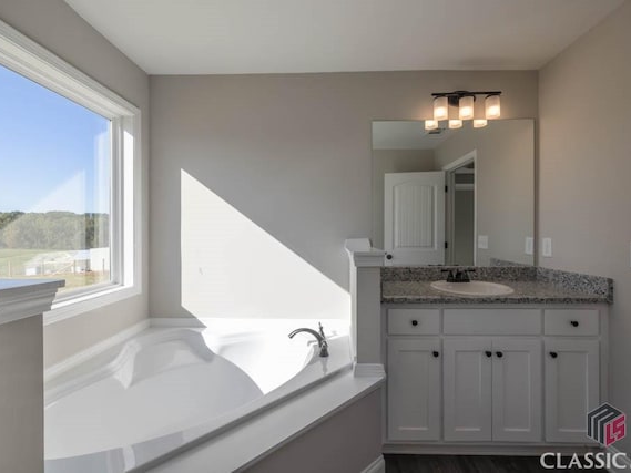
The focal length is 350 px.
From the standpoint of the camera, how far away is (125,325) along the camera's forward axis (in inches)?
92.0

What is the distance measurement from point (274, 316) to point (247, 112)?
4.91ft

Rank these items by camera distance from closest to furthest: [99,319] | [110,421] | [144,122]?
[110,421] → [99,319] → [144,122]

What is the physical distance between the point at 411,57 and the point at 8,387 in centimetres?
251

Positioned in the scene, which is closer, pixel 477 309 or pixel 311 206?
pixel 477 309

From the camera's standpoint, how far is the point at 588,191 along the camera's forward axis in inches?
77.7

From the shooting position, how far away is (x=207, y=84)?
2.55m

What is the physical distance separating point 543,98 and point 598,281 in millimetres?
1317

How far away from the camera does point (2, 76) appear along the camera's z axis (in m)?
1.58

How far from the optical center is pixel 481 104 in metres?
2.46

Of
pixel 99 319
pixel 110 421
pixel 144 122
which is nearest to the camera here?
pixel 110 421

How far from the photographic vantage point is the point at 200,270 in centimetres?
259

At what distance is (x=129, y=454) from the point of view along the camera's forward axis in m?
1.12

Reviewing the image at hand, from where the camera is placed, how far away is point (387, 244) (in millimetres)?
2505

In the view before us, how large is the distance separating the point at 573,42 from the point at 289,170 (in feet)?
6.37

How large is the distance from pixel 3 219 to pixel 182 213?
1.08m

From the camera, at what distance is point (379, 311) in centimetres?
170

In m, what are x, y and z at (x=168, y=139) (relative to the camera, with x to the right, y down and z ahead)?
(-1.07, -0.71, 2.58)

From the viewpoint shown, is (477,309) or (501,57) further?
(501,57)

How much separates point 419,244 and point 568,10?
1.54 metres

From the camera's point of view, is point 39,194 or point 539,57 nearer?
point 39,194

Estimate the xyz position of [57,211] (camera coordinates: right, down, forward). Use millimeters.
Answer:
(-1371, -135, 1890)

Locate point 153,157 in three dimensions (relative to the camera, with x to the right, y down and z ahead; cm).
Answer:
(-118, -58, 259)
